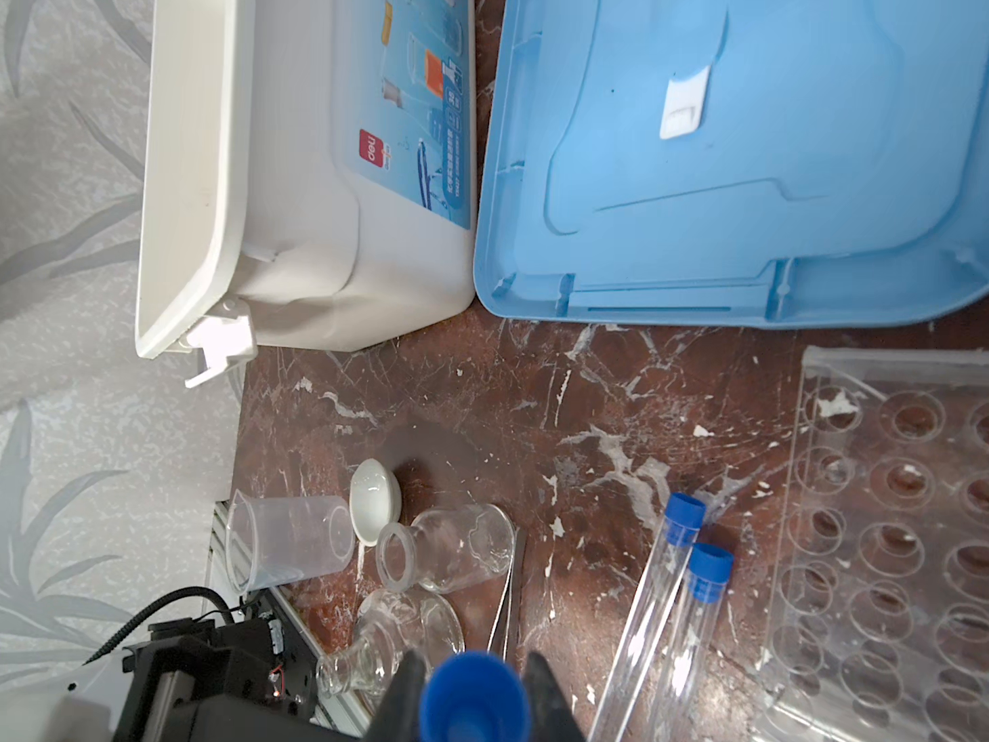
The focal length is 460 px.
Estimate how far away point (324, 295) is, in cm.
25.8
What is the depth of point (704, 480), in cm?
20.8
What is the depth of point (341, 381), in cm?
47.0
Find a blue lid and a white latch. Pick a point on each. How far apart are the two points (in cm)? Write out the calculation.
Blue lid: at (472, 701), depth ≈ 7.2 cm
White latch: at (219, 334), depth ≈ 26.6 cm
Offset in the image plane ≈ 16.7 cm
Depth offset = 26.6 - 7.2 = 19.4 cm
Total distance = √(offset in the image plane² + depth offset²) = √(16.7² + 19.4²) = 25.6 cm
